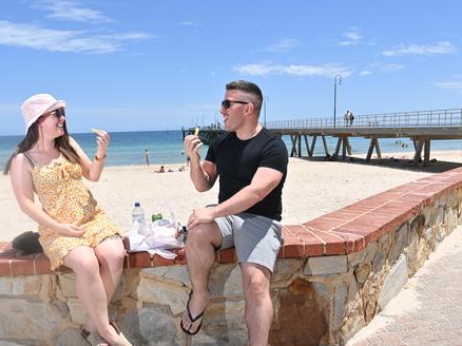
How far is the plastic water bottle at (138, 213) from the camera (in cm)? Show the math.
Opposite edges: (137, 200), (138, 223)
Real size ~ 12.9 cm
Size in pixels = sqrt((138 - 137)**2 + (223 - 200)**2) = 23 px
Focal length ~ 440 px
Depth = focal length * real size / size in pixels = 440 * 12.9 / 23 = 246.8 cm
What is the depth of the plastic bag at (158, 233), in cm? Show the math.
Opposite edges: (126, 232), (183, 245)
Real size ~ 30.5 cm
Size in pixels = sqrt((183 - 126)**2 + (245 - 232)**2) = 58 px
Depth = focal length * real size / size in pixels = 440 * 30.5 / 58 = 231.4 cm
